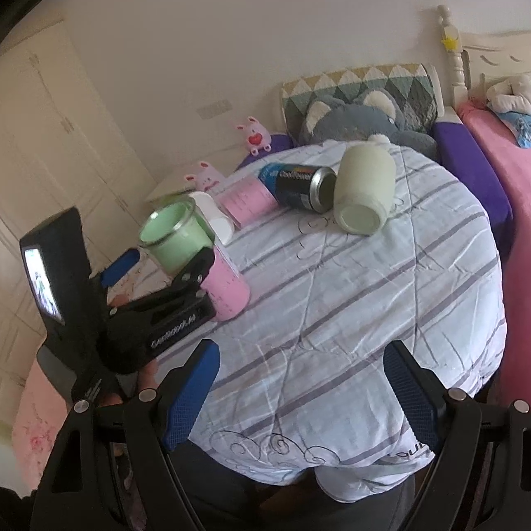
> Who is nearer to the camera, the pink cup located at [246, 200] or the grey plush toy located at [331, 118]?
Pretty sure it's the pink cup.
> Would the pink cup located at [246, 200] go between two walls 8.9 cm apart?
yep
